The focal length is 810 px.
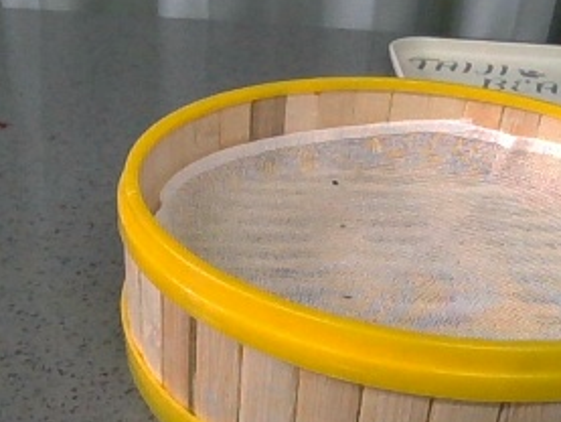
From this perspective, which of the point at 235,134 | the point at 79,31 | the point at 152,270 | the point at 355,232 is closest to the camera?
the point at 152,270

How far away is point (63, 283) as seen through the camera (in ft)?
1.101

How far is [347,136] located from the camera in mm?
387

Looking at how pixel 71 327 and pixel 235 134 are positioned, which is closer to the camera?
pixel 71 327

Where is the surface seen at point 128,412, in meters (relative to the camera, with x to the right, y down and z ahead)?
(-0.051, 0.067, 0.264)

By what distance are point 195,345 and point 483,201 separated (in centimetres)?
18.0

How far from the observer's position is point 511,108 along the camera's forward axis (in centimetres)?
37.7

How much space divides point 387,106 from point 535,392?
0.212m

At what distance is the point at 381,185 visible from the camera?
1.217ft

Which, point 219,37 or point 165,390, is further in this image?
point 219,37

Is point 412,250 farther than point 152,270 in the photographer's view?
Yes

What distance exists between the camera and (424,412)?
0.202 m

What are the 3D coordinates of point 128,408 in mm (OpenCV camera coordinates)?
(-51, 67, 266)

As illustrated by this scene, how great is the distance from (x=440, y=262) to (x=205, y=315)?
12.5 cm

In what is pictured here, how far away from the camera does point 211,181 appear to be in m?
0.344

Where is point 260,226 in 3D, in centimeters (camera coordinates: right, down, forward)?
(-0.8, 0.7, 32.9)

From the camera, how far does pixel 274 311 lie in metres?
0.209

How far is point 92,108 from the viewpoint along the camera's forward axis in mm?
525

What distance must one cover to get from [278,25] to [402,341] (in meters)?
0.601

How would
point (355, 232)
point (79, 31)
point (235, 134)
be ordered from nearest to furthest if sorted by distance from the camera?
point (355, 232), point (235, 134), point (79, 31)

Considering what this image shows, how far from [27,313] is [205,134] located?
10.4 centimetres

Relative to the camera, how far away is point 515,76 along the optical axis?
655mm

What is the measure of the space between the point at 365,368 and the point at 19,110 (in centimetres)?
37.9
